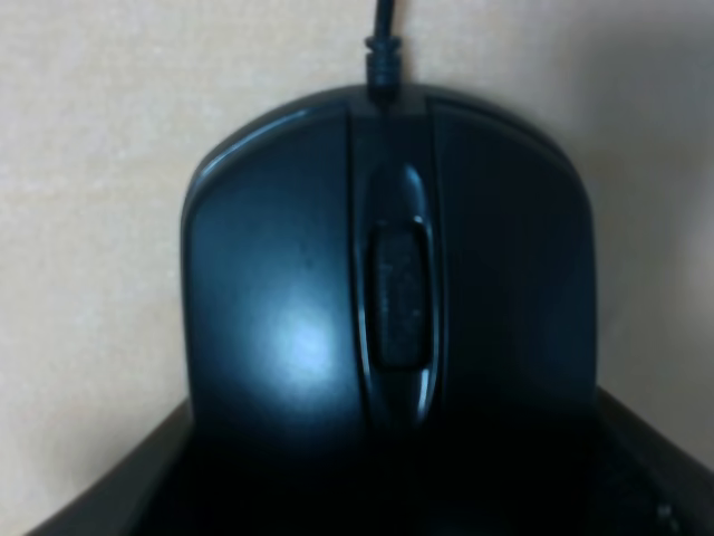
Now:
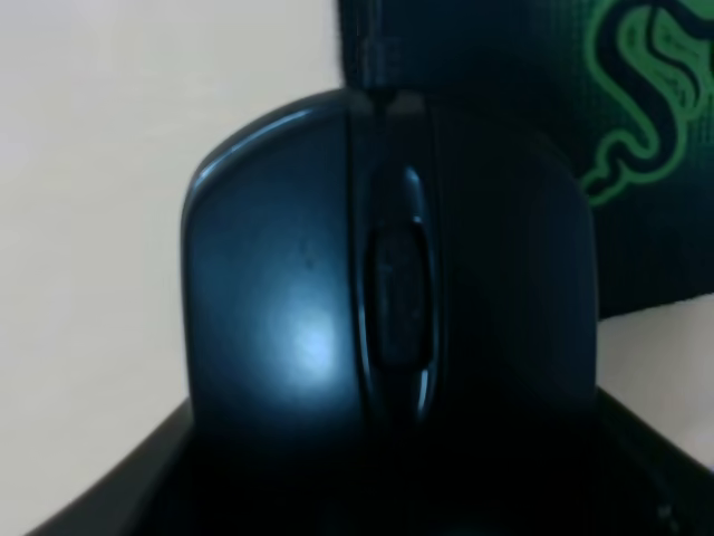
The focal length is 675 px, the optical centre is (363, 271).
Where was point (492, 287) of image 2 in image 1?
moved
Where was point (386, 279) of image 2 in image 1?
moved
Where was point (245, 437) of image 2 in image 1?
moved
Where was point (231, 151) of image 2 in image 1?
on the gripper
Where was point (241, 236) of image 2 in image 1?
moved
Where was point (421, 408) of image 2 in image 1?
moved
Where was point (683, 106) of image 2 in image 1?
out of view
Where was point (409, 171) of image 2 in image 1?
moved
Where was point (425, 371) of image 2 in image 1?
moved
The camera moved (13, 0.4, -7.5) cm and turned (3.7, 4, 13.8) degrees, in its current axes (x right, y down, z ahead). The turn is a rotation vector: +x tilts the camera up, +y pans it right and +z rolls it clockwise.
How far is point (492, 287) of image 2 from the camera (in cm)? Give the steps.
Match in image 1: it moved, so can't triangulate
Depth ~ 9.0 cm
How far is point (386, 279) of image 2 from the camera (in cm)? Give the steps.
Match in image 1: it moved, so can't triangulate
Depth ~ 8.8 cm
